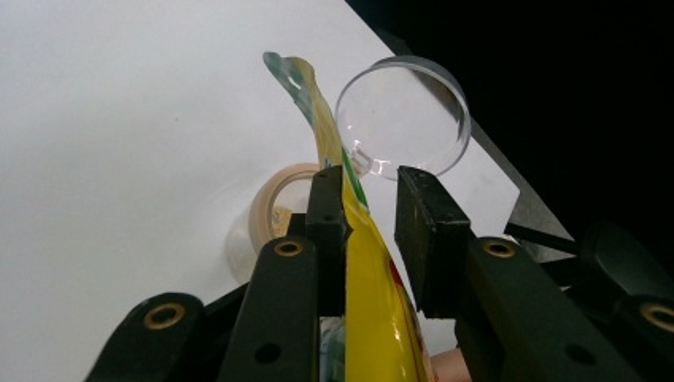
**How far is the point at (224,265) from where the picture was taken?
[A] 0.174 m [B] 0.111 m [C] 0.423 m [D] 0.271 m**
D

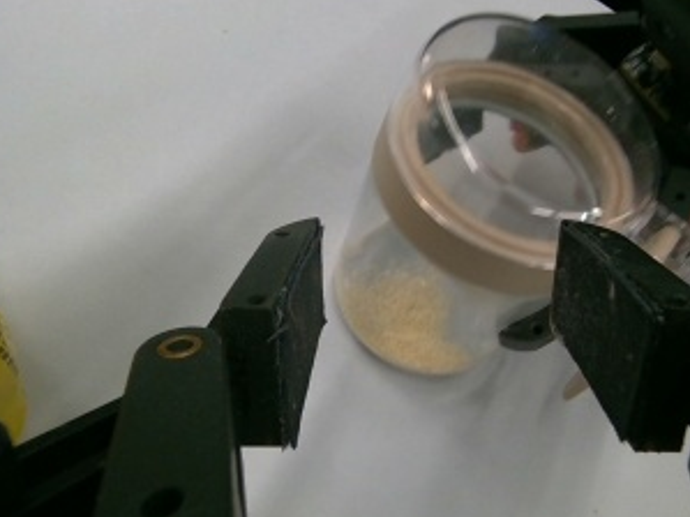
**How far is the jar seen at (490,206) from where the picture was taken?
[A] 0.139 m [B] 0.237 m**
A

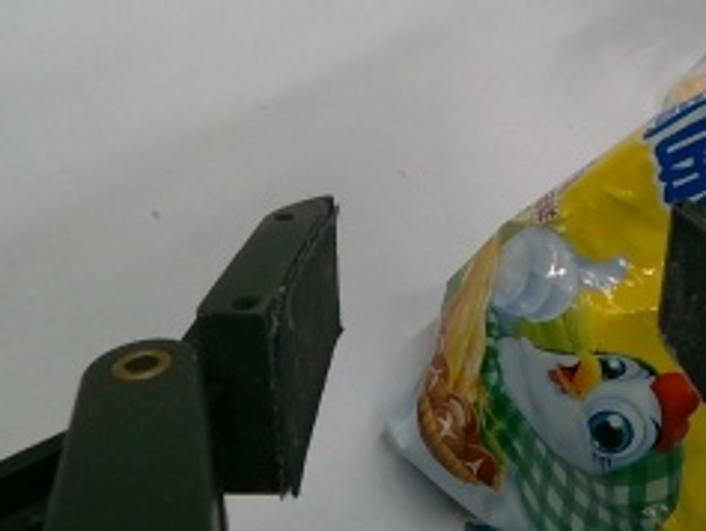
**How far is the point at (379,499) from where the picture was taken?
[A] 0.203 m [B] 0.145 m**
A

